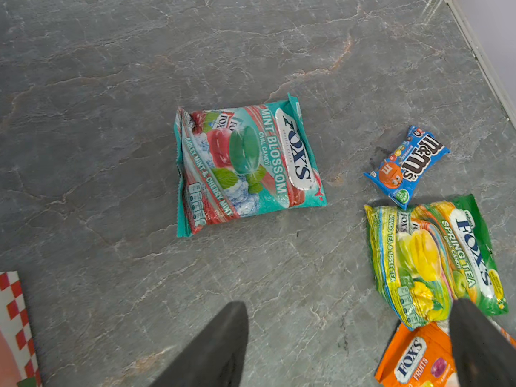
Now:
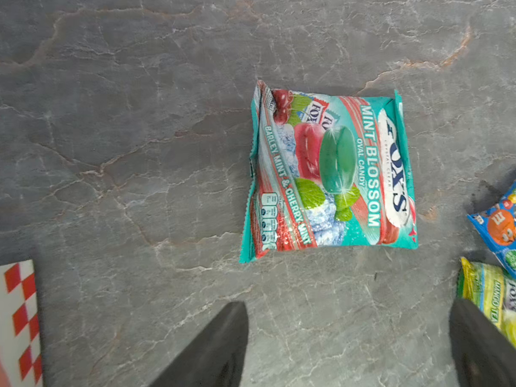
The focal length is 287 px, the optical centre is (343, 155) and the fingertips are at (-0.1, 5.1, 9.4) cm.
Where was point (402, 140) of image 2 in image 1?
[300, 128]
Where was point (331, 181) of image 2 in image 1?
[241, 166]
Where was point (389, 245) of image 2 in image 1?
[300, 205]
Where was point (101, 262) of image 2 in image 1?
[72, 265]
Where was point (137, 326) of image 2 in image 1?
[107, 306]
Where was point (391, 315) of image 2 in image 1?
[314, 260]
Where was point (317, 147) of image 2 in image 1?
[226, 144]
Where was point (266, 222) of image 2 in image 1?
[195, 205]
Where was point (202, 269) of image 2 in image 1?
[154, 255]
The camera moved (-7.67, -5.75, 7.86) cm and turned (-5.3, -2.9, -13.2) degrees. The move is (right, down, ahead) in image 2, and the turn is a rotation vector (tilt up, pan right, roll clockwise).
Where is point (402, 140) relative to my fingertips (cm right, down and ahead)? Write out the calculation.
Match in image 1: (300, 128)
Lens distortion: small
Corrected for the turn = (300, 128) rotated by (5.3, 2.9, 13.2) degrees = (325, 94)
Parallax in x = 325 − 402 = -77 px
Pixels from centre = 325 − 343 = -18 px
Depth = (focal length × move right − pixels from centre × move ahead) ÷ parallax = (287 × (-7.67) − (-18) × 7.86) ÷ (-77) = (-2201.29 − (-141.48)) ÷ (-77) = -2059.81 ÷ (-77) = 26.8 cm
Right of the camera ≈ 5.5 cm
Down from the camera ≈ -1.2 cm
From the fingertips = (right, down, depth) − fingertips = (5.5, -1.2, 26.8) − (-0.1, 5.1, 9.4) = (5.6, -6.3, 17.4) cm
Is that point where the fingertips would close? no
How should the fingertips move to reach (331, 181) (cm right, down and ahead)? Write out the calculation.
Match in image 1: (241, 166)
Lens distortion: small
Corrected for the turn = (241, 166) rotated by (5.3, 2.9, 13.2) degrees = (260, 118)
Parallax in x = 260 − 331 = -71 px
Pixels from centre = 260 − 343 = -83 px
Depth = (focal length × move right − pixels from centre × move ahead) ÷ parallax = (287 × (-7.67) − (-83) × 7.86) ÷ (-71) = (-2201.29 − (-652.38)) ÷ (-71) = -1548.91 ÷ (-71) = 21.8 cm
Right of the camera = (x − centre x) × depth ÷ focal length = (331 − 343) × 21.8 ÷ 287 = -0.9 cm
Down from the camera = (y − centre y) × depth ÷ focal length = (181 − 155) × 21.8 ÷ 287 = 2.0 cm
From the fingertips = (right, down, depth) − fingertips = (-0.9, 2.0, 21.8) − (-0.1, 5.1, 9.4) = (-0.8, -3.1, 12.4) cm
Is that point where the fingertips would close? no
